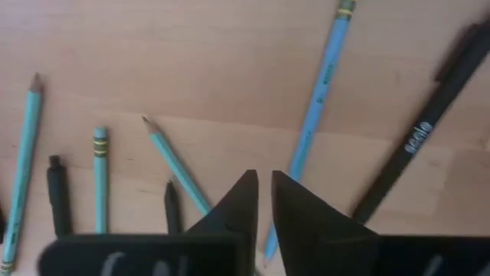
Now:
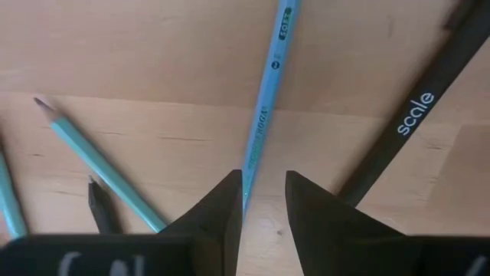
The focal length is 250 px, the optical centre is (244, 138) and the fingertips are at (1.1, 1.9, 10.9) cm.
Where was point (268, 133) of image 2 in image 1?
[310, 149]
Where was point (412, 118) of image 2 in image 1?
[415, 140]
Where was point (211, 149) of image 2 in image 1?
[265, 160]
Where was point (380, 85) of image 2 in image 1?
[391, 117]
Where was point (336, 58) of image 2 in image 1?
[361, 97]
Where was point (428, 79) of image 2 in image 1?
[425, 114]
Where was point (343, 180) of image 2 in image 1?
[366, 187]
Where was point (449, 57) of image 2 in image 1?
[439, 99]
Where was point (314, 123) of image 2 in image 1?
[344, 143]
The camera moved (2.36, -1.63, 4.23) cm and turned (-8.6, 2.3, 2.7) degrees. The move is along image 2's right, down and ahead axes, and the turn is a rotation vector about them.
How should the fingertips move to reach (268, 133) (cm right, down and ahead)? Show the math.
In image 1: (310, 149)
Lens distortion: small
With the camera's turn undone = (310, 149) rotated by (8.6, -2.3, -2.7) degrees = (299, 109)
Disparity in x = 299 - 268 = 31 px
Pixels from centre = 299 - 244 = 55 px
Depth = (focal length * move right - pixels from centre * move ahead) / disparity = (250 * 2.36 - 55 * 4.23) / 31 = (590 - 232.65) / 31 = 357.35 / 31 = 11.5 cm
Right of the camera = (x - centre x) * depth / focal length = (268 - 244) * 11.5 / 250 = 1.1 cm
Down from the camera = (y - centre y) * depth / focal length = (133 - 138) * 11.5 / 250 = -0.2 cm
Offset = (right, down, depth) - fingertips = (1.1, -0.2, 11.5) - (1.1, 1.9, 10.9) = (0.0, -2.1, 0.6) cm
Would closing now pinch that exact spot? maybe
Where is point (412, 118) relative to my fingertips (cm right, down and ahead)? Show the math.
In image 1: (415, 140)
Lens distortion: small
With the camera's turn undone = (415, 140) rotated by (8.6, -2.3, -2.7) degrees = (402, 95)
Disparity in y = 95 - 118 = -23 px
Pixels from centre = 95 - 138 = -43 px
Depth = (focal length * move down - pixels from centre * move ahead) / disparity = (250 * (-1.63) - (-43) * 4.23) / (-23) = (-407.5 - (-181.89)) / (-23) = -225.61 / (-23) = 9.8 cm
Right of the camera = (x - centre x) * depth / focal length = (412 - 244) * 9.8 / 250 = 6.6 cm
Down from the camera = (y - centre y) * depth / focal length = (118 - 138) * 9.8 / 250 = -0.8 cm
Offset = (right, down, depth) - fingertips = (6.6, -0.8, 9.8) - (1.1, 1.9, 10.9) = (5.5, -2.7, -1.1) cm
Would closing now pinch that exact spot? no
